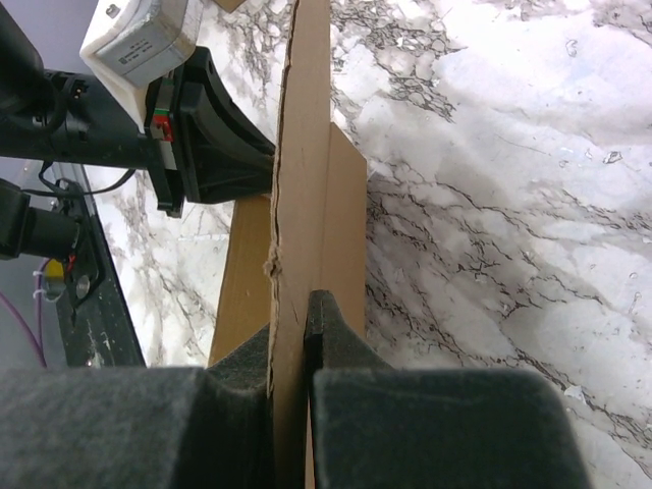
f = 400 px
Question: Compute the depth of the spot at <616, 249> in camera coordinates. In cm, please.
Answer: 21.7 centimetres

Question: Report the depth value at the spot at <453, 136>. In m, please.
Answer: 0.283 metres

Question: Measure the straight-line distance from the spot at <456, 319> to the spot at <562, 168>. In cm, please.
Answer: 11.2 centimetres

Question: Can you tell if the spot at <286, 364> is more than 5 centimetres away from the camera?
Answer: yep

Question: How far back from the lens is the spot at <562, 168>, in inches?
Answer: 9.4 inches

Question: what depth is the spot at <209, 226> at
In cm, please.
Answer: 41.1 centimetres

